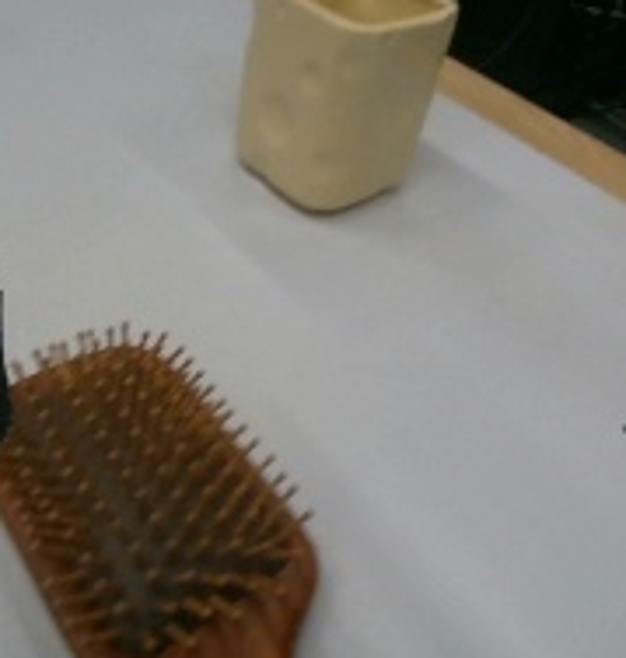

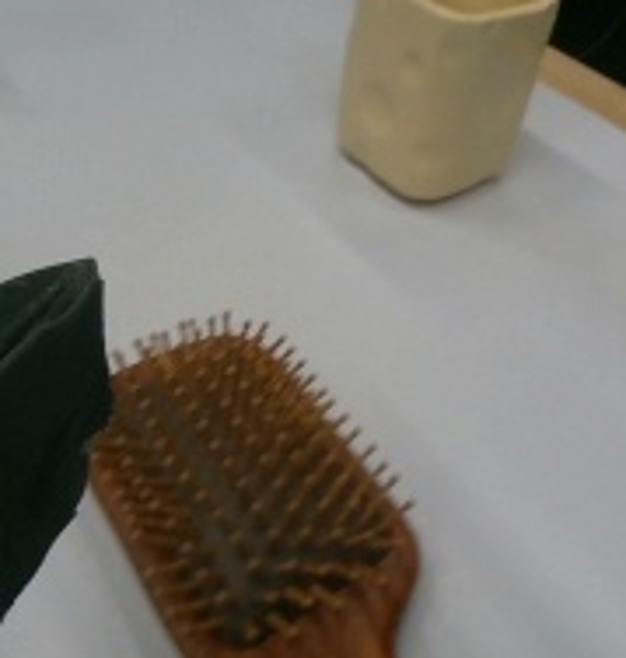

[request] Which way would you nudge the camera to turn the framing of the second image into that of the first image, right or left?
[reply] Right
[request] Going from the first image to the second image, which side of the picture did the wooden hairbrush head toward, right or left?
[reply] Right
